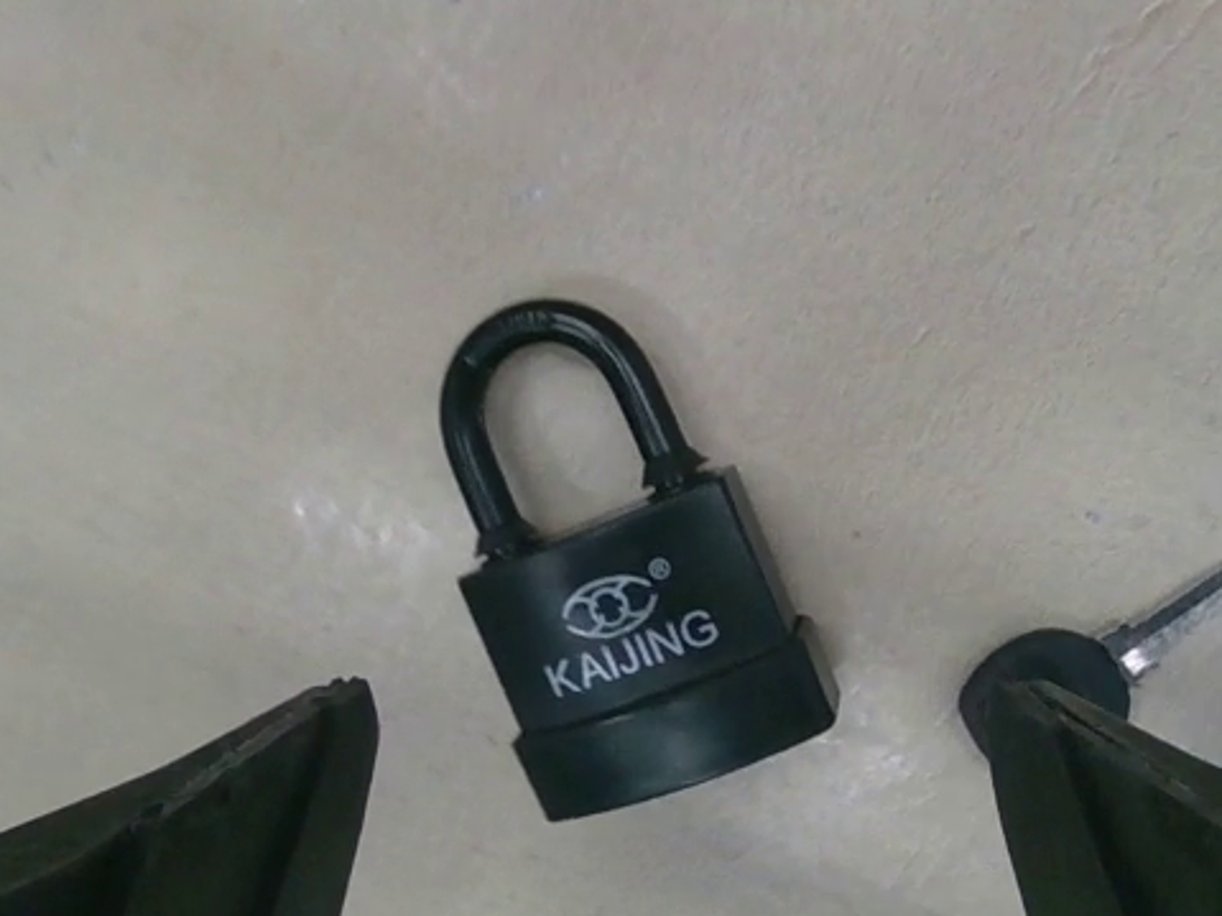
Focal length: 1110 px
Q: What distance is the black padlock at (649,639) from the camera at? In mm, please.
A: 188 millimetres, roughly.
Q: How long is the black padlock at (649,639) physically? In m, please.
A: It comes to about 0.088 metres.
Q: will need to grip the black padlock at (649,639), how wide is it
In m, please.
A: roughly 0.053 metres
